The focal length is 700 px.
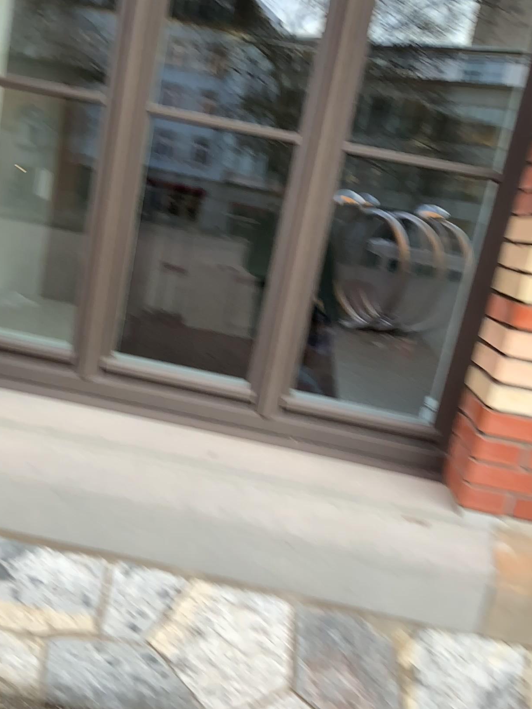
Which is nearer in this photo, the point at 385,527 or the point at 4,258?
the point at 385,527

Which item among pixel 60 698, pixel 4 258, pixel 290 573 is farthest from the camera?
pixel 4 258

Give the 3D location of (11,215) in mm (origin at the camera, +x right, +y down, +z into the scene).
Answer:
(-1639, -894, 4435)

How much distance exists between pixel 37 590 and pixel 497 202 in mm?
1700

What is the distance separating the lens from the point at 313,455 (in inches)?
81.7

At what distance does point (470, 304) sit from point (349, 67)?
2.47 ft

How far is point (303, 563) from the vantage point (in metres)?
1.87

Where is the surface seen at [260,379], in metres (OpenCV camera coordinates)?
(-0.02, 0.08, 2.13)

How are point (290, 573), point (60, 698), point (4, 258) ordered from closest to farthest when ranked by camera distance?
point (290, 573)
point (60, 698)
point (4, 258)

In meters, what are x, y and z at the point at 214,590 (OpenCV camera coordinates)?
(-0.14, 0.65, 1.92)

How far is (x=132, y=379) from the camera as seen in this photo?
2169 mm

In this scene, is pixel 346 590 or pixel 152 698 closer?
pixel 346 590

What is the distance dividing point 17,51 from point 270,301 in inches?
116

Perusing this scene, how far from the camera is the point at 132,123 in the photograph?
6.53 feet

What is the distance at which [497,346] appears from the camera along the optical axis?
1.85 metres

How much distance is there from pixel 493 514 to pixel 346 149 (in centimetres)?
112

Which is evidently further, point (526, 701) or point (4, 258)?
point (4, 258)

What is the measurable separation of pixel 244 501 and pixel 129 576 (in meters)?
0.39

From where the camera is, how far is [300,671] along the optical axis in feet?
6.42

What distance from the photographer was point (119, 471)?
74.7 inches

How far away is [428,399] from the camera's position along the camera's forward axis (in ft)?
7.62

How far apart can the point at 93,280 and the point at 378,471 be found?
1021mm

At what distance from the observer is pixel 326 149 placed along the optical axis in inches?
78.2
